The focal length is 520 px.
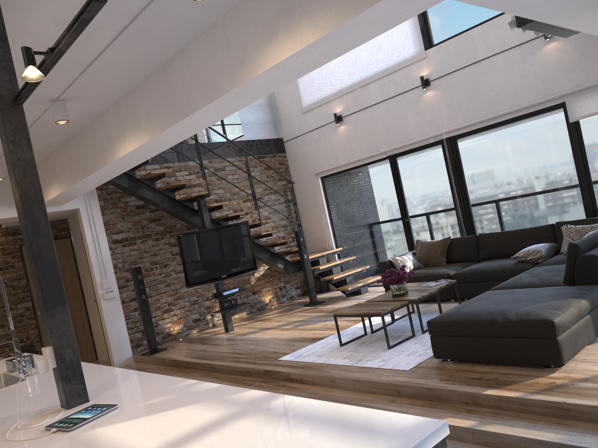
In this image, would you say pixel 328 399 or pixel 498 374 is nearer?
pixel 498 374

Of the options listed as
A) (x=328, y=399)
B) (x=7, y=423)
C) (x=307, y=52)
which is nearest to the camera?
(x=7, y=423)

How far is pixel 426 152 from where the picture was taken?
7614 millimetres

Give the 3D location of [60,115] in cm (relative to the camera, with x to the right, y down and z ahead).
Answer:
(-185, -91, 402)

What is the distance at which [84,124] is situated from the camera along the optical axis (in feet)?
16.2

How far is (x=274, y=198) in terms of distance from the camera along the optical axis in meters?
8.11

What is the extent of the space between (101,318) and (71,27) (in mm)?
6028

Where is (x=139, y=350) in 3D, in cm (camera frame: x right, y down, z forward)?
(-226, 169, 736)

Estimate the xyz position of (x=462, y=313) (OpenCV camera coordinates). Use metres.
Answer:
(1.25, 0.62, 3.96)

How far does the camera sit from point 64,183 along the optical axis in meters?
5.70

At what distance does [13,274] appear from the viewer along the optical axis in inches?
315

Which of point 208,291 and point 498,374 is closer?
point 498,374

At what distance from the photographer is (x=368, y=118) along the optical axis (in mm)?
8173

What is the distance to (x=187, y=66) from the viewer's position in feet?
11.7

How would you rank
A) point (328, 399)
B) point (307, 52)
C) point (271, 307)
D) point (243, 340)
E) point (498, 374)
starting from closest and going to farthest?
point (307, 52) < point (498, 374) < point (328, 399) < point (243, 340) < point (271, 307)

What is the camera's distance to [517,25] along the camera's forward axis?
13.6 ft

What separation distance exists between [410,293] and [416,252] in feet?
6.17

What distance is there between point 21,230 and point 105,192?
5193 millimetres

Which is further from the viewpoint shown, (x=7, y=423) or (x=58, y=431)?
(x=7, y=423)

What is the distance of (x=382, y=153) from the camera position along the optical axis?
318 inches

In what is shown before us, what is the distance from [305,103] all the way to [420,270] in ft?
13.0

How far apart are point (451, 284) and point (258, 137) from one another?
493 centimetres

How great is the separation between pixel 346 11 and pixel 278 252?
6233mm
